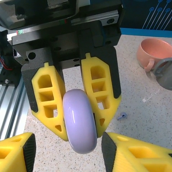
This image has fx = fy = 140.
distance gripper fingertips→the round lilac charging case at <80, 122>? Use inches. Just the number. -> 0.6
